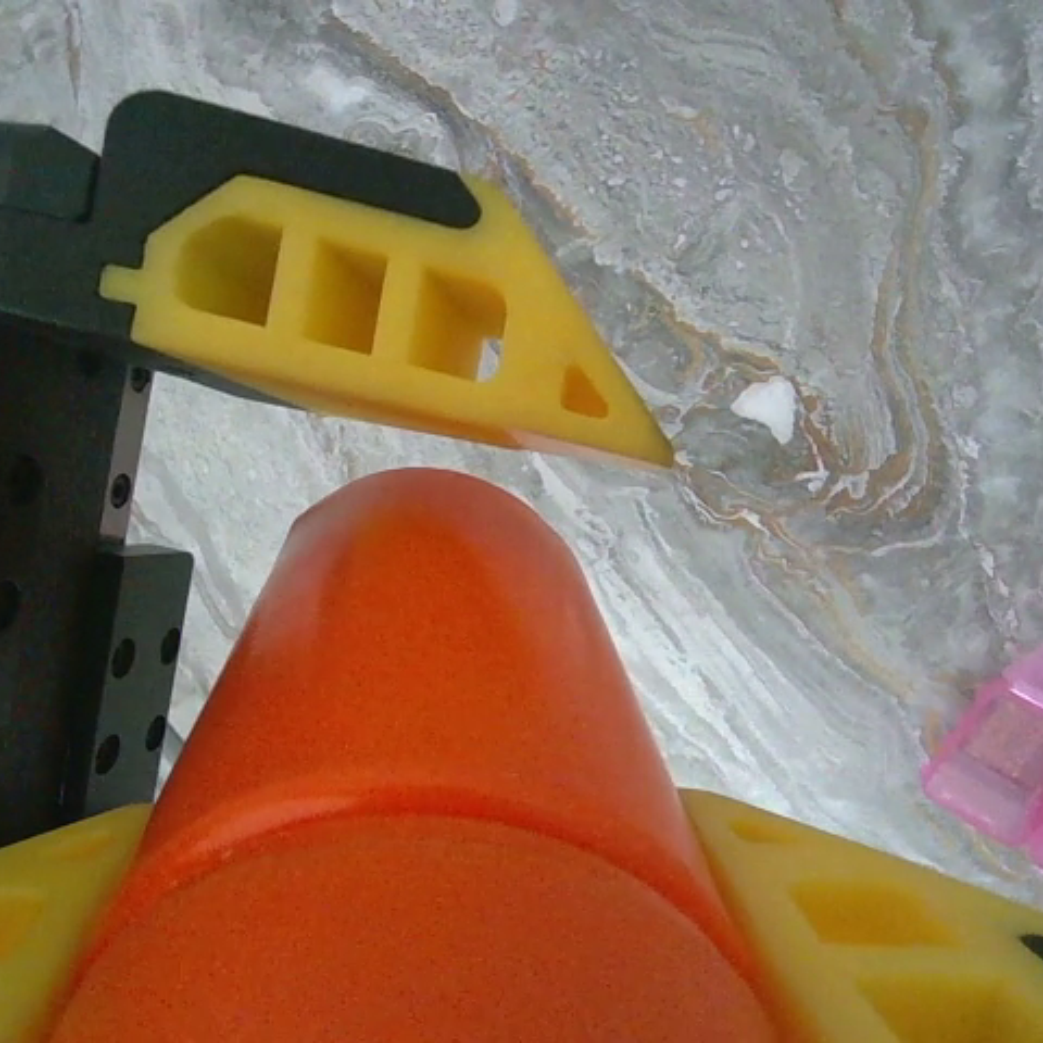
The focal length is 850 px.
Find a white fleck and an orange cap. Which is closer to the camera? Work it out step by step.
White fleck: at (763, 403), depth ≈ 27.8 cm
Orange cap: at (422, 835), depth ≈ 5.8 cm
Comparison: 5.8 < 27.8
Answer: orange cap
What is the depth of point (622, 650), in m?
0.309
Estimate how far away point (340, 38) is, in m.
0.360
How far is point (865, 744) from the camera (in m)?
0.267
